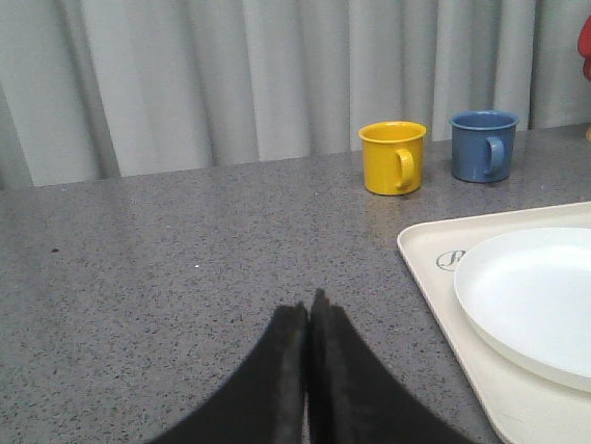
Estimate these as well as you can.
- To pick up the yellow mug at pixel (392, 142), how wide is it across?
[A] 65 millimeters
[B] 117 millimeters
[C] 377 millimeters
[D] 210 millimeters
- [A] 65 millimeters
